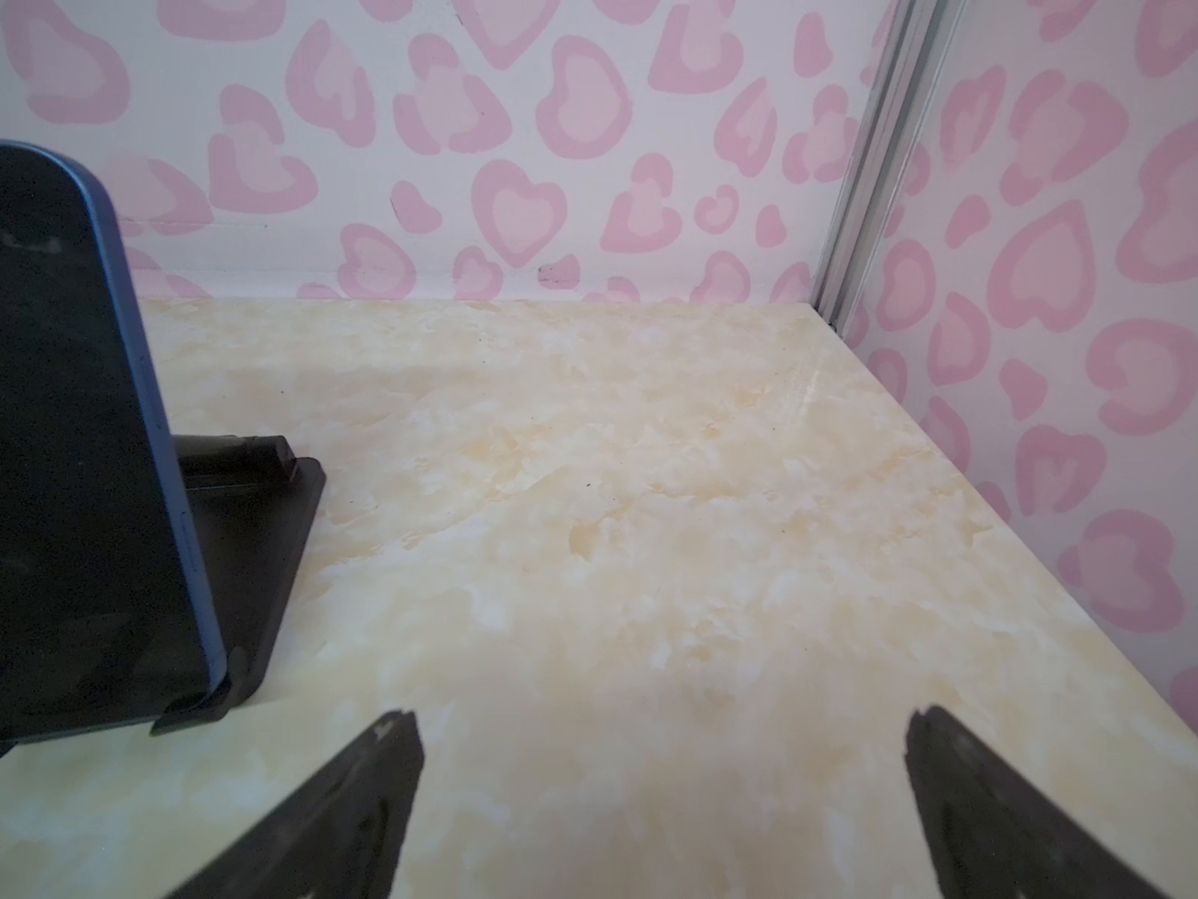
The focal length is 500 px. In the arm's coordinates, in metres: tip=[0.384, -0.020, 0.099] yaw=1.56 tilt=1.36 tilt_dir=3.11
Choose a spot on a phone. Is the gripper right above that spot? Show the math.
Phone: at (83, 634)
Where the gripper would land: (627, 881)
Gap right in the image ≈ -0.157 m
Gap up in the image ≈ 0.038 m
Image right, in the arm's axes = (cos(yaw), sin(yaw)) = (cos(1.56), sin(1.56)) = (0.011, 1.000)
Image up, in the arm's axes = (-sin(yaw), cos(yaw)) = (-1.000, 0.011)
Move = gap right × image right + gap up × image up = -0.157 × (0.011, 1.000) + 0.038 × (-1.000, 0.011) = (-0.040, -0.157) m
New position = tip + move = (0.384, -0.020) + (-0.040, -0.157) = (0.344, -0.177) m
Distance to move = √((-0.040)² + (-0.157)²) = 0.162 m
Lined up (within 0.02 m)? 0.162 ≥ 0.02, so no
